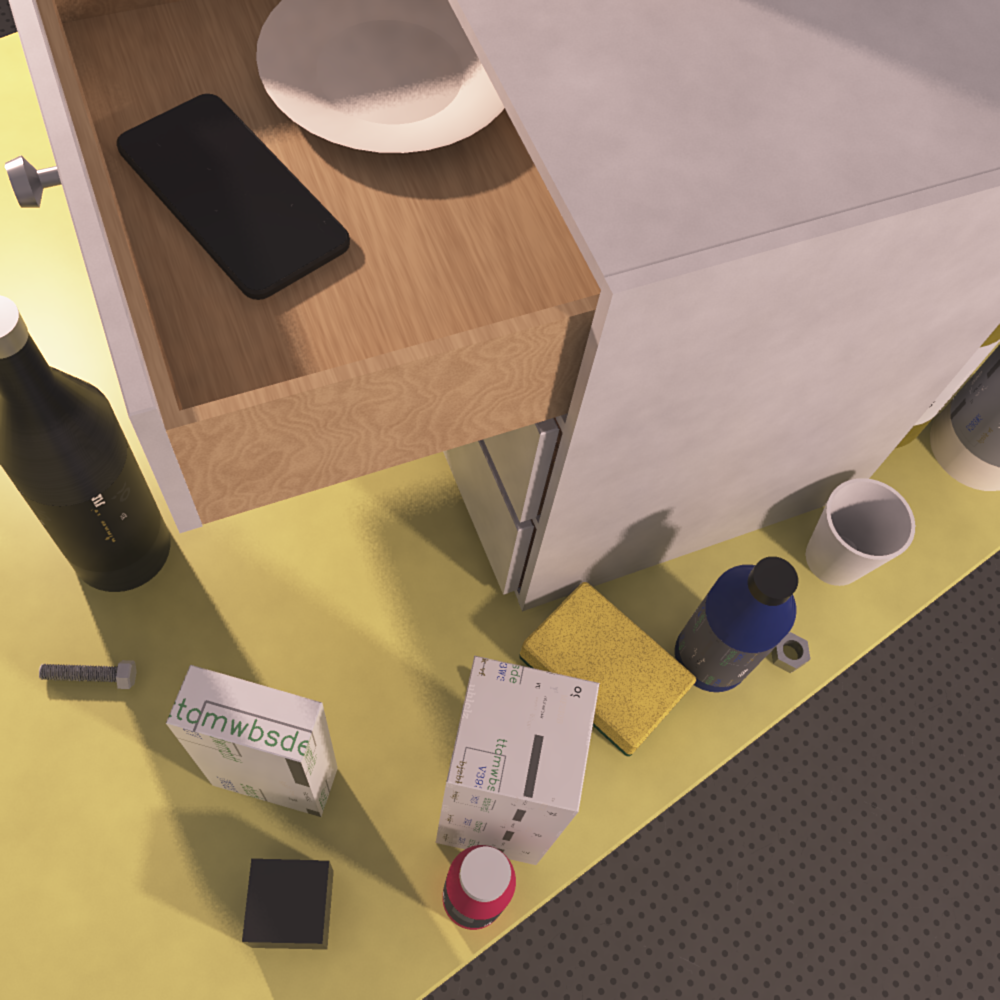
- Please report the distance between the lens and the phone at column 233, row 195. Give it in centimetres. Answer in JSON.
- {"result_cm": 64.4}
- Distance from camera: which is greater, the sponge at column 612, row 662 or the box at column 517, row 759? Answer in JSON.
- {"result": "sponge"}
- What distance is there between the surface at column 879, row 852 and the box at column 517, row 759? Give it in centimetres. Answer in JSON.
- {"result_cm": 133.8}
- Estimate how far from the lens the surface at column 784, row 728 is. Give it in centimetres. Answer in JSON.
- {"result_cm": 178.6}
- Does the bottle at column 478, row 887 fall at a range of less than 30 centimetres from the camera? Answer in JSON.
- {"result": false}
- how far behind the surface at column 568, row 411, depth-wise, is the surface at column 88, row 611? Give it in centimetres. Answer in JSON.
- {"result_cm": 22.4}
